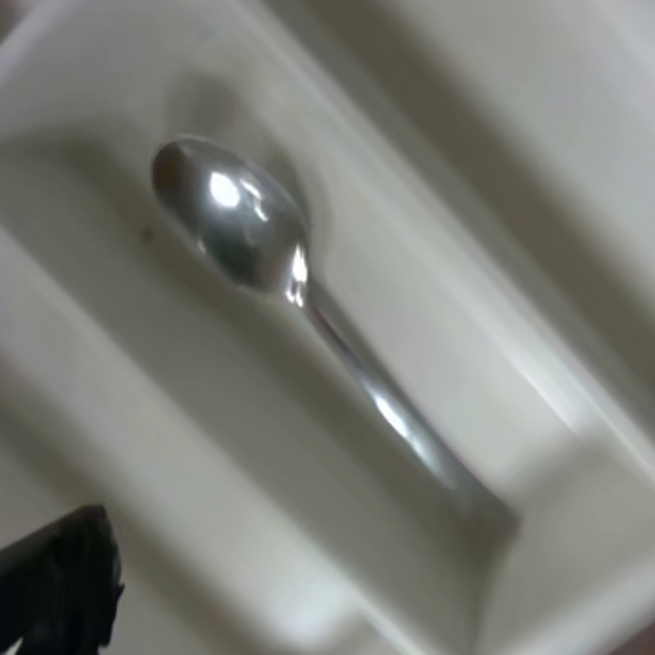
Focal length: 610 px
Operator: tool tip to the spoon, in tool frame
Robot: 6.6 cm left; 0.8 cm up; 15.1 cm forward
